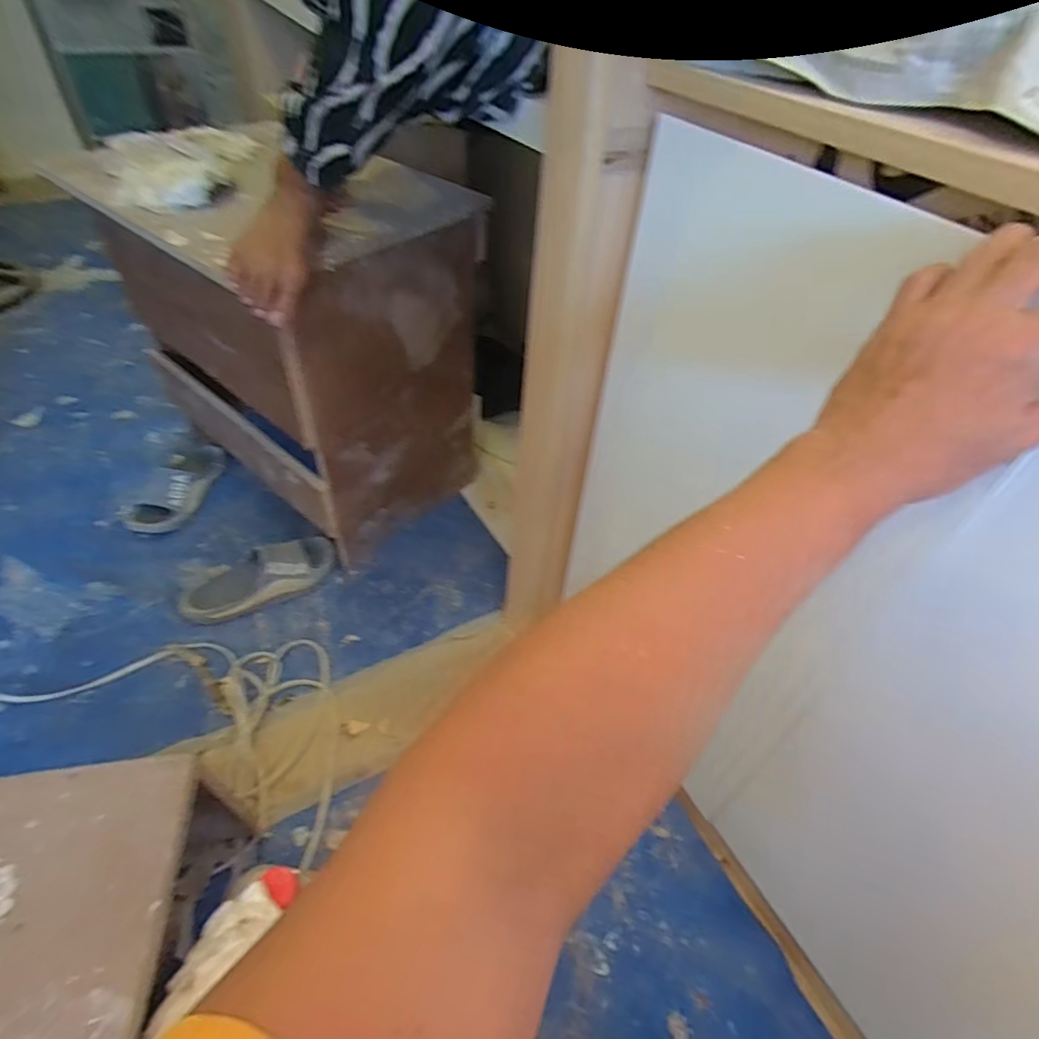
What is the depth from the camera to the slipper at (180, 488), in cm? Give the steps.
Edges: (212, 444), (141, 534)
Actual size parallel to the image plane: about 23.7 cm
Size in the image = sqrt((212 - 141)^2 + (534 - 444)^2) = 115 px
Focal length: about 580 px
Depth = focal length * actual size / size in the image = 580 * 23.7 / 115 = 119.5 cm
